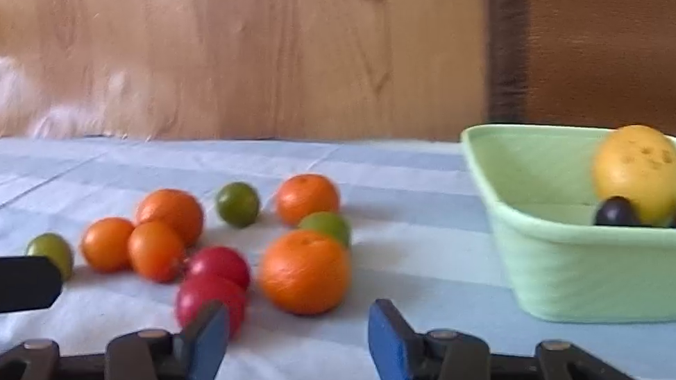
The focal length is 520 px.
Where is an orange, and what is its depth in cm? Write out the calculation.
Pixel: (305, 268)
Edges: (262, 258), (347, 287)
Apparent size = √((347 − 262)² + (287 − 258)²) = 90 px
Physical size ≈ 4.0 cm
Depth = focal length × physical size ÷ apparent size = 520 × 4.0 ÷ 90 = 23.1 cm
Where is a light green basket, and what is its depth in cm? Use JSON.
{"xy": [575, 271], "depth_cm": 18.2}
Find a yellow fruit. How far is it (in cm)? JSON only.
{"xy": [637, 165], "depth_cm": 25.5}
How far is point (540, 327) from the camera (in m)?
0.20
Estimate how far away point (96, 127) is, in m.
0.59
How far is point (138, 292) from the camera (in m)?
0.25
